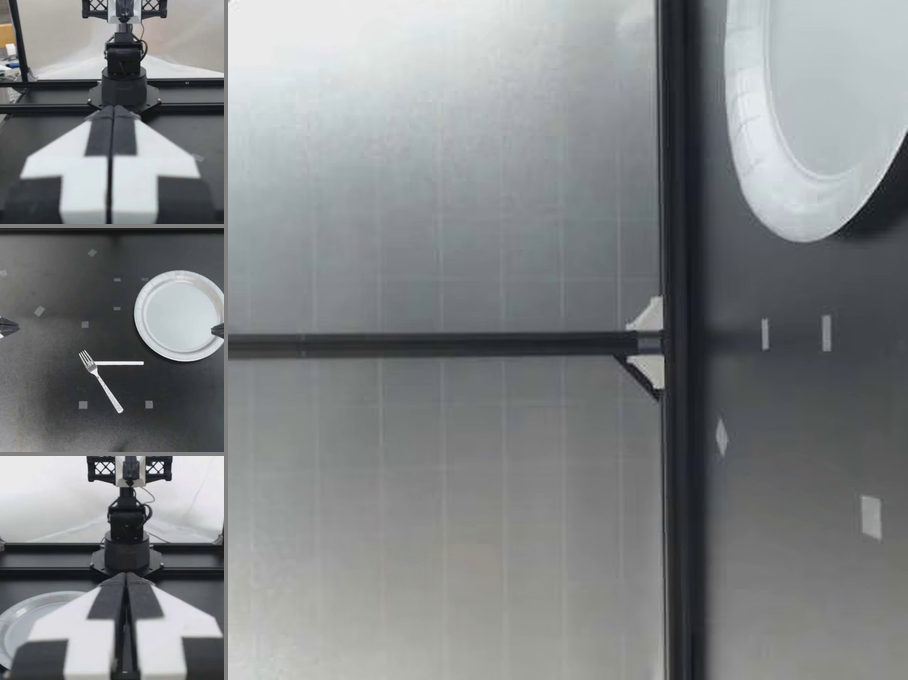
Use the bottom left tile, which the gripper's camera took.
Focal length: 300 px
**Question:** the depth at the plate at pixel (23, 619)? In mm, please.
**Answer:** 637 mm

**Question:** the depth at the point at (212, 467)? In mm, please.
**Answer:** 907 mm

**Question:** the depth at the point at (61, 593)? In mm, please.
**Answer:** 708 mm

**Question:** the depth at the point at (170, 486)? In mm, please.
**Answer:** 1007 mm

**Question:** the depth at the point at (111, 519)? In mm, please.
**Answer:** 719 mm

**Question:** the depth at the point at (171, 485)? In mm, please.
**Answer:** 1002 mm

